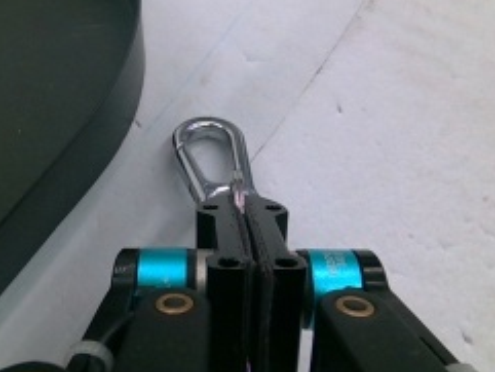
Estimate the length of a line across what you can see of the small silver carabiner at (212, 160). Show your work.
True span ≈ 2.1 cm
Endpoints: (181, 168), (245, 152)
Span in pixels = √((245 - 181)² + (168 - 152)²) = 66 px
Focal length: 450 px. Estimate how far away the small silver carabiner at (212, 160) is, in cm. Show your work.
Depth = focal length × true span / span in pixels = 450 × 2.1 / 66 = 14.3 cm
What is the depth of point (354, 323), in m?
0.07
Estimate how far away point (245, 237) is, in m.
0.09
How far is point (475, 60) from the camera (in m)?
0.17
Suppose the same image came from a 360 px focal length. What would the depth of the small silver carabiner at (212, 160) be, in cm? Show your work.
Depth = focal length × true span / span in pixels = 360 × 2.1 / 66 = 11.5 cm
